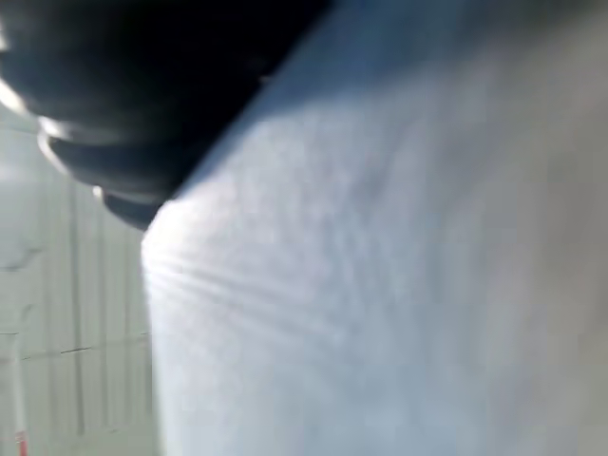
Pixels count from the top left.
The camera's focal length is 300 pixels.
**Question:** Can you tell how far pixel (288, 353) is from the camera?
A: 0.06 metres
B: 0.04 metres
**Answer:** A: 0.06 metres

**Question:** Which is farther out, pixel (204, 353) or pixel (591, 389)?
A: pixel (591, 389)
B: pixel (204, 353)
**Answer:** B: pixel (204, 353)

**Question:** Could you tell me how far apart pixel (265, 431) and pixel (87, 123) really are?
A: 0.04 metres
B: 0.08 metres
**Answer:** B: 0.08 metres

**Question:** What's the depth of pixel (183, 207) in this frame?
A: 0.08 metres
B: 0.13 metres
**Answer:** A: 0.08 metres

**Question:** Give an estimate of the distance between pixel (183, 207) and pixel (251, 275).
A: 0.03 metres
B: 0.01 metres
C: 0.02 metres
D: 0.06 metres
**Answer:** A: 0.03 metres

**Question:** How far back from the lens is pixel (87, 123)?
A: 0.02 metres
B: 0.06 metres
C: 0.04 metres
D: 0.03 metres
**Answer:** B: 0.06 metres

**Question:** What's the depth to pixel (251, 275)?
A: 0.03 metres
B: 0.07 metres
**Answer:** B: 0.07 metres

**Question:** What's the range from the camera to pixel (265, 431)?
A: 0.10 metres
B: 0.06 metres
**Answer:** B: 0.06 metres

